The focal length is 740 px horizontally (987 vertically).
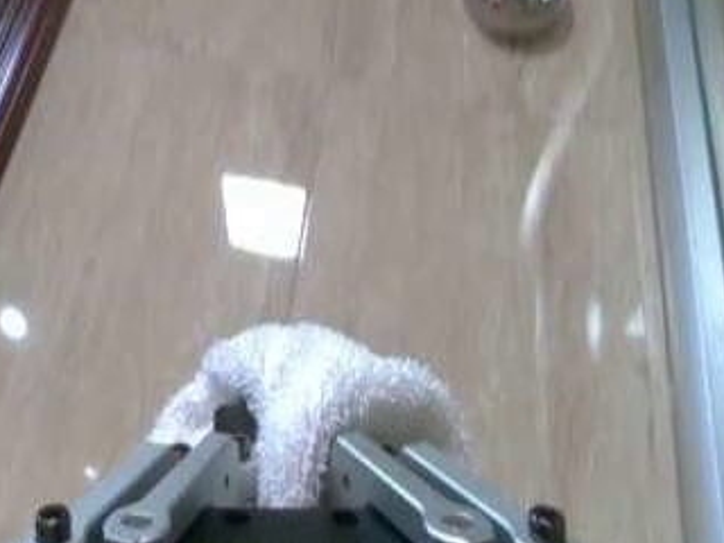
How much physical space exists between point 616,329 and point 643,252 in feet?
0.186

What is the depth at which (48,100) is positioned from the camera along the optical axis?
0.584m

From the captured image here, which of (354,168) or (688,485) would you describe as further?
(354,168)

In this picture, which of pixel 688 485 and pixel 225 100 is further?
pixel 225 100

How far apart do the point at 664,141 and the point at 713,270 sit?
9.9 cm

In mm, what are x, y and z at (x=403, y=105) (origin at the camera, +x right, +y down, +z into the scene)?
(33, -103, 611)

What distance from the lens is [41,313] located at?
50.8 cm

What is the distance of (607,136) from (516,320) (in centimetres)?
15.7

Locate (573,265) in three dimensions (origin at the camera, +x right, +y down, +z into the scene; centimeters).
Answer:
(14.8, -0.4, 55.7)

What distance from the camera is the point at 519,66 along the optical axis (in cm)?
63.8

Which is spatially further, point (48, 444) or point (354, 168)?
point (354, 168)

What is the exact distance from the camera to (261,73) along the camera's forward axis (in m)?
0.615

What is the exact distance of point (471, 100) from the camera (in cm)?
61.8

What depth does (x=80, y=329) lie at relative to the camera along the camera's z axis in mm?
507

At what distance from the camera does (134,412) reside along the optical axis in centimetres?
48.4

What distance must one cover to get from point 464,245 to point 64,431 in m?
0.299

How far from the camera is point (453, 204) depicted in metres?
0.571
